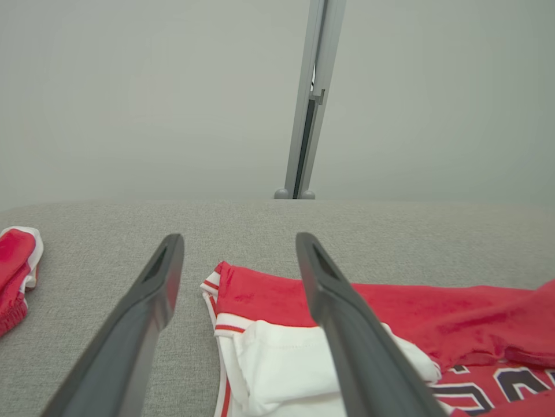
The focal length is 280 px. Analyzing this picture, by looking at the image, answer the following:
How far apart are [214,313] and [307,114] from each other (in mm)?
621

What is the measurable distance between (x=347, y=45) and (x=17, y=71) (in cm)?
73.2

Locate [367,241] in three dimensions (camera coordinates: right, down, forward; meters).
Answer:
(0.114, 0.042, 0.372)

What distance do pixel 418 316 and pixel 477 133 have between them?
2.521ft

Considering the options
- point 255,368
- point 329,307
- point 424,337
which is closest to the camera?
point 329,307

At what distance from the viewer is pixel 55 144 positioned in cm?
63.8

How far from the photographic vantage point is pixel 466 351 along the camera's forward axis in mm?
224

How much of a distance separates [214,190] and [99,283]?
540mm

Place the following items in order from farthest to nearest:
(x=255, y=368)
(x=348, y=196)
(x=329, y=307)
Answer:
(x=348, y=196) → (x=255, y=368) → (x=329, y=307)

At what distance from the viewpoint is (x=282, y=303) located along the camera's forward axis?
23.9 centimetres

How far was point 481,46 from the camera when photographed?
2.340 feet

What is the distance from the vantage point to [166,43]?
59.6 cm

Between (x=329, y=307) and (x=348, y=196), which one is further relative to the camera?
(x=348, y=196)

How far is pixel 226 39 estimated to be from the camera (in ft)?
2.022

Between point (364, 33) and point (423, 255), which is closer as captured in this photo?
point (423, 255)

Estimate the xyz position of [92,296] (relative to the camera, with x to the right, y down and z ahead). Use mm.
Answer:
(-169, 81, 237)

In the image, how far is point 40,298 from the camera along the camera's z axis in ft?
0.748

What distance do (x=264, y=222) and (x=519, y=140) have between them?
34.16 inches

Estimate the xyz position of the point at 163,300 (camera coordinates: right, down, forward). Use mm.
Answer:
(-32, 26, 75)

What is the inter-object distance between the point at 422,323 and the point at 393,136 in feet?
2.099

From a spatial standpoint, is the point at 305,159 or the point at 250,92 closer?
the point at 250,92

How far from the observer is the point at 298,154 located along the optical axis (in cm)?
78.1

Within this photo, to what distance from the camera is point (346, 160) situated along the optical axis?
800 mm
